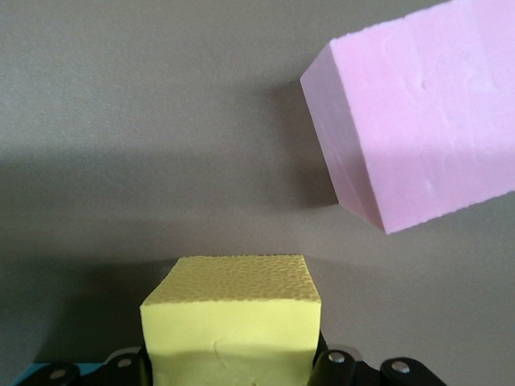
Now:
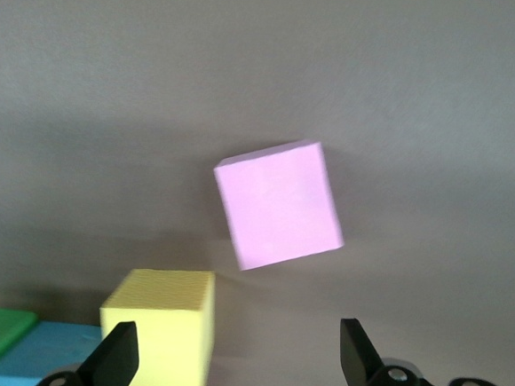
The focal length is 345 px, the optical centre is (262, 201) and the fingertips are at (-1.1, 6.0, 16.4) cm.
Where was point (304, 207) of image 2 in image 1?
[493, 104]
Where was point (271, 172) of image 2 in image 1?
[432, 41]
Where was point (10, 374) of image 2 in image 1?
out of view
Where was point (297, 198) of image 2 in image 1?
[479, 88]
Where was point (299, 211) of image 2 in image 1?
[486, 113]
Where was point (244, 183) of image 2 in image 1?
[383, 67]
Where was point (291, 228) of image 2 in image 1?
[473, 147]
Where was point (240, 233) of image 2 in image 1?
[376, 167]
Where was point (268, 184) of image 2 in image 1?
[426, 65]
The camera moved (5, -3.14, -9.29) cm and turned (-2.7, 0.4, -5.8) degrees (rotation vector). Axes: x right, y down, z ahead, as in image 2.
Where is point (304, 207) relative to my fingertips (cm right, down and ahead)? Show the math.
Same point in image 1: (493, 104)
Lens distortion: small
Without the rotation = (493, 104) rotated by (2.7, -0.4, 5.8) degrees = (502, 111)
Parallax in x = 502 - 304 = 198 px
Pixels from centre = 502 - 262 = 240 px
Depth = (focal length × move right - pixels from centre × move ahead) / parallax = (345 × 5 - 240 × (-9.29)) / 198 = (1725 - (-2229.6)) / 198 = 3954.6 / 198 = 20.0 cm
Right of the camera = (x - centre x) × depth / focal length = (304 - 262) × 20.0 / 345 = 2.4 cm
Down from the camera = (y - centre y) × depth / focal length = (207 - 201) × 20.0 / 345 = 0.3 cm
Offset = (right, down, depth) - fingertips = (2.4, 0.3, 20.0) - (-1.1, 6.0, 16.4) = (3.5, -5.7, 3.6) cm
Is that point where the fingertips would close? no
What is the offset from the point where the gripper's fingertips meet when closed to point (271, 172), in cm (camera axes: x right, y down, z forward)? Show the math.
Same point in image 1: (432, 41)
Lens distortion: small
Without the rotation = (432, 41) rotated by (2.7, -0.4, 5.8) degrees = (449, 40)
Parallax in x = 449 - 271 = 178 px
Pixels from centre = 449 - 262 = 187 px
Depth = (focal length × move right - pixels from centre × move ahead) / parallax = (345 × 5 - 187 × (-9.29)) / 178 = (1725 - (-1737.23)) / 178 = 3462.23 / 178 = 19.5 cm
Right of the camera = (x - centre x) × depth / focal length = (271 - 262) × 19.5 / 345 = 0.5 cm
Down from the camera = (y - centre y) × depth / focal length = (172 - 201) × 19.5 / 345 = -1.6 cm
Offset = (right, down, depth) - fingertips = (0.5, -1.6, 19.5) - (-1.1, 6.0, 16.4) = (1.6, -7.6, 3.1) cm
Is that point where the fingertips would close? no
